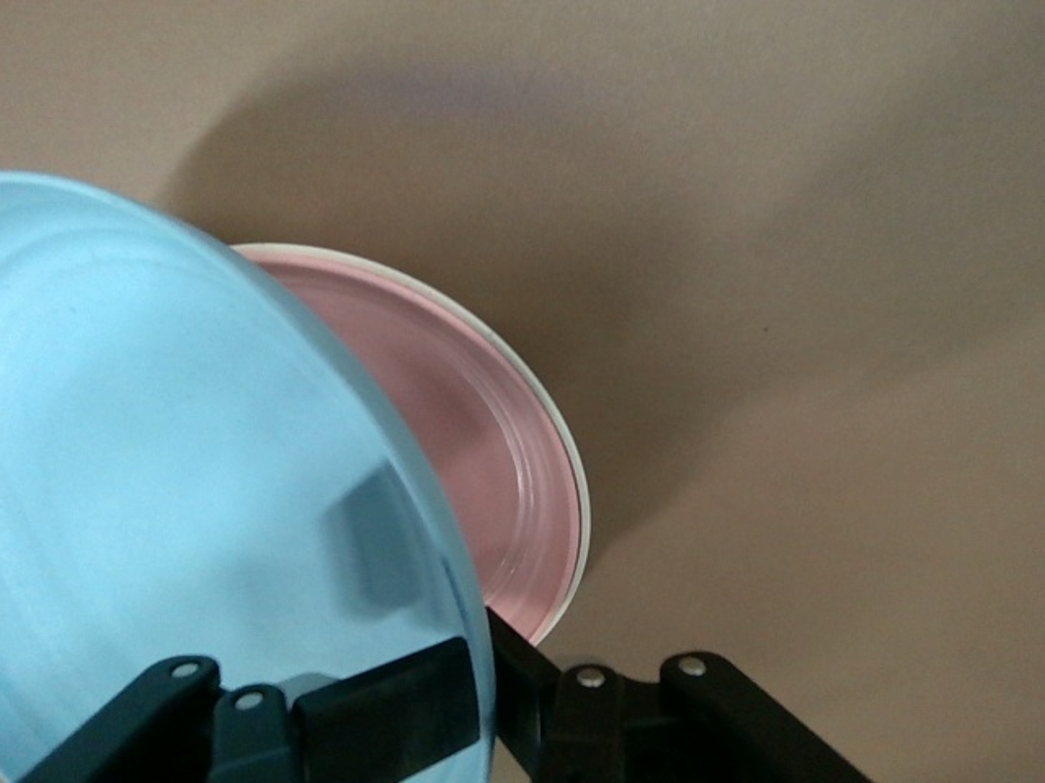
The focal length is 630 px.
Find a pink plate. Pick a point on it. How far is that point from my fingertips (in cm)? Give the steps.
Where the fingertips would meet: at (484, 623), depth ≈ 16.4 cm
Pink plate: at (484, 420), depth ≈ 21.6 cm
Forward = object depth - fingertip depth = 21.6 - 16.4 = 5.2 cm
Right of the fingertips ≈ -0.4 cm
Down from the fingertips ≈ -5.1 cm
Total distance = √(forward² + right² + down²) = √(5.2² + (-0.4)² + (-5.1)²) = 7.3 cm
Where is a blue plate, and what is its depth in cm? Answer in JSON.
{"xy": [219, 493], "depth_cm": 16.4}
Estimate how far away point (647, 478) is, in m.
0.24
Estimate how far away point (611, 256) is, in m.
0.21
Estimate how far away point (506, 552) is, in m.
0.24
